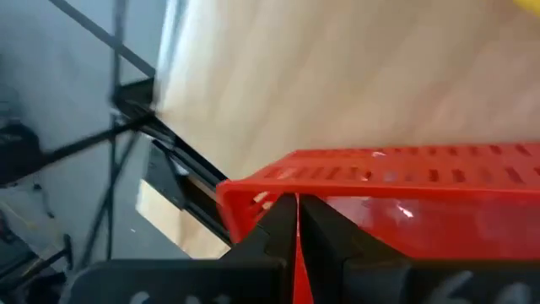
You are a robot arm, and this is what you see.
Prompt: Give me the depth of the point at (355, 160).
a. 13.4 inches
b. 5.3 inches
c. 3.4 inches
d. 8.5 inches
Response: b. 5.3 inches

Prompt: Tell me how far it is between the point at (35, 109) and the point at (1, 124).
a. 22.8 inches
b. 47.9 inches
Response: a. 22.8 inches

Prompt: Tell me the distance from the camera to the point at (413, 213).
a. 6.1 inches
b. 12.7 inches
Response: a. 6.1 inches

